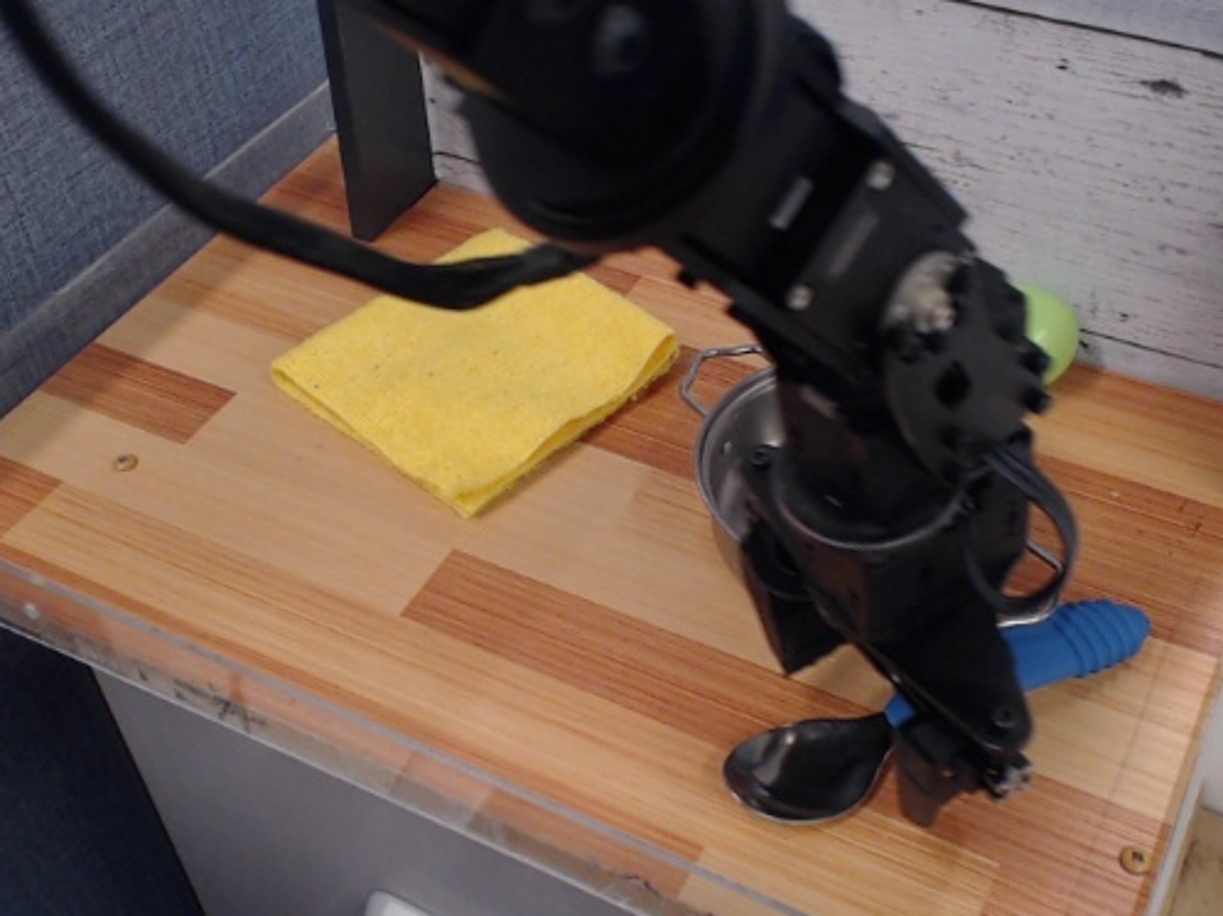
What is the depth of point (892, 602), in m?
0.329
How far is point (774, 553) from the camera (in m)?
0.377
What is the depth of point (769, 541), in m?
0.379
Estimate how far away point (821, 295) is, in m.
0.231
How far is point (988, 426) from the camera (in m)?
0.290
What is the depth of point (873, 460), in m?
0.285
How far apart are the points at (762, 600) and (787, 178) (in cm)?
18.8
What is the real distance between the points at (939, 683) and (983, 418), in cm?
7.3
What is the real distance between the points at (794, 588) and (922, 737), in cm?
6.0
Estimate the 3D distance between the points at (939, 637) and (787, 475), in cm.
5.6
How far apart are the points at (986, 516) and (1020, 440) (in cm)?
1.9
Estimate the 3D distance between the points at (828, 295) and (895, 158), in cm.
2.3
